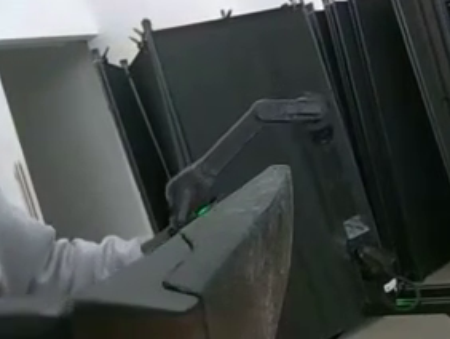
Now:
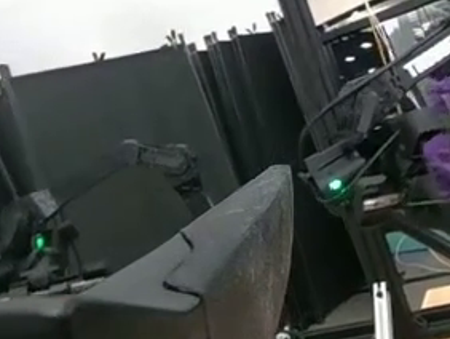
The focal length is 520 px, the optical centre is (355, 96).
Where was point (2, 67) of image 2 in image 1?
[145, 22]
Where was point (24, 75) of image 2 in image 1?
[163, 30]
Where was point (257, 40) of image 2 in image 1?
[373, 1]
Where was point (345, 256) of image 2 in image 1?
[449, 220]
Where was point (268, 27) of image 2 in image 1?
out of view
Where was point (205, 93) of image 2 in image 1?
[320, 52]
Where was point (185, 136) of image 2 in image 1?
[301, 92]
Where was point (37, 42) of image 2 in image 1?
out of view
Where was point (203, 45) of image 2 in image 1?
[320, 5]
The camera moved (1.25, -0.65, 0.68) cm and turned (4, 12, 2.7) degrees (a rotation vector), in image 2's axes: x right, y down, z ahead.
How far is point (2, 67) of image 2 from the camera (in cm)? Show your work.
Match in image 1: (145, 22)
Lens distortion: too large to triangulate
Depth by eye ≈ 212.7 cm
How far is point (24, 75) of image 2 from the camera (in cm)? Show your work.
Match in image 1: (163, 30)
Lens distortion: small
With the camera's turn undone = (163, 30) rotated by (-4, -12, -2.7) degrees = (26, 74)
Disparity in x = 26 − 24 = 2 px, too small to triangulate
Depth by eye ≈ 216.2 cm
